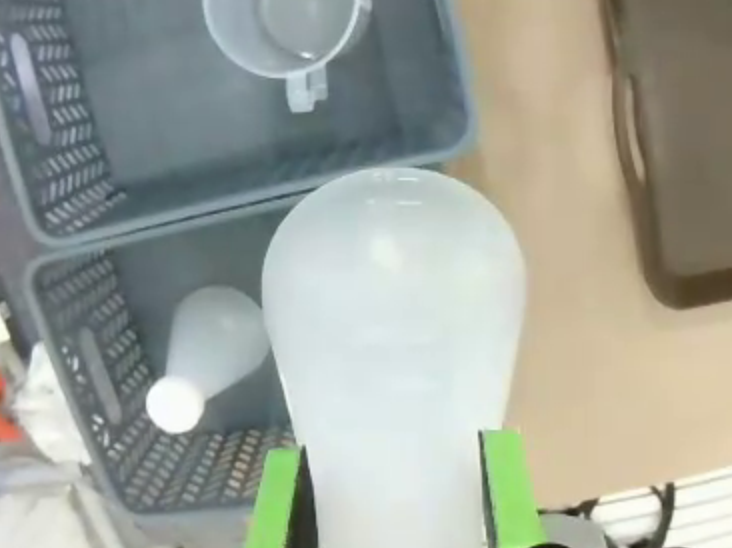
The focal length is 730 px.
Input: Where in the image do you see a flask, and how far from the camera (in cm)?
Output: 395,337, 17 cm
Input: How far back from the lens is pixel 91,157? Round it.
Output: 55 cm
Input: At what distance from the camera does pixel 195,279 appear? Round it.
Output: 59 cm
